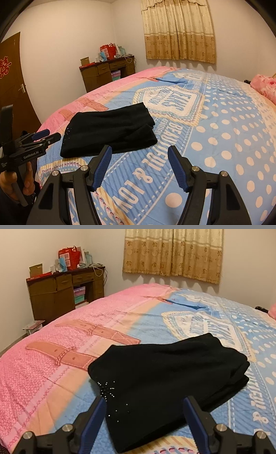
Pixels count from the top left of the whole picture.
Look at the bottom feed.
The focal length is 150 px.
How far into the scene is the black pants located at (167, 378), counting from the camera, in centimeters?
21.6 cm

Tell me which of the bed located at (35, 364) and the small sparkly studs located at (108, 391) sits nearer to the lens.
the small sparkly studs

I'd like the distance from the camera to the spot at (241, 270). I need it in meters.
1.615 m

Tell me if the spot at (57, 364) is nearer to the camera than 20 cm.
nope

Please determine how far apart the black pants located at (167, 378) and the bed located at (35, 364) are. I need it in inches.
10.5 in

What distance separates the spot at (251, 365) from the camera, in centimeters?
30.7 cm

